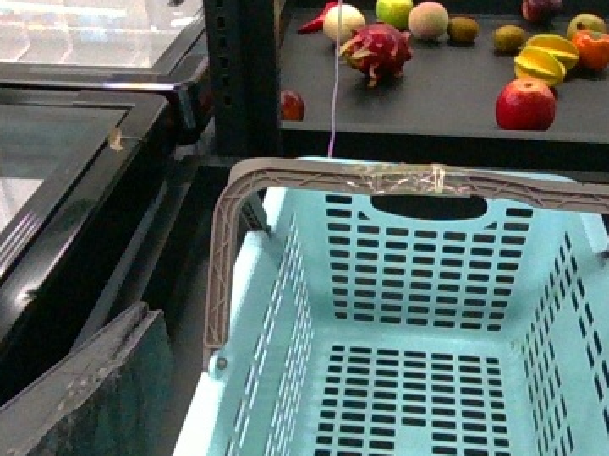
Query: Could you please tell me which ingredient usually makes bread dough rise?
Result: Yeast
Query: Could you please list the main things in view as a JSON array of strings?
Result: ["plastic basket", "dragon fruit", "star fruit", "red apple", "other assorted fruit", "dark shelf", "brownish-grey bar", "dark-framed panels"]
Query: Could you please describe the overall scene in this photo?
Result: A light turquoise plastic basket with slotted sides sits in the foreground, with a brownish-grey bar running across its near view. Behind it is a dark shelf holding an assortment of fruit, including a dragon fruit and yellow star-shaped fruit. Dark-framed equipment with glassy panels stands on the left.
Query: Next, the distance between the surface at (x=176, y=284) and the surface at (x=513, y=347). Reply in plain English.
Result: The distance is about 38.1 cm.
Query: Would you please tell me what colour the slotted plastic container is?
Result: Light turquoise
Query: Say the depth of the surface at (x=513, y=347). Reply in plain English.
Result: Around 69.0 cm.
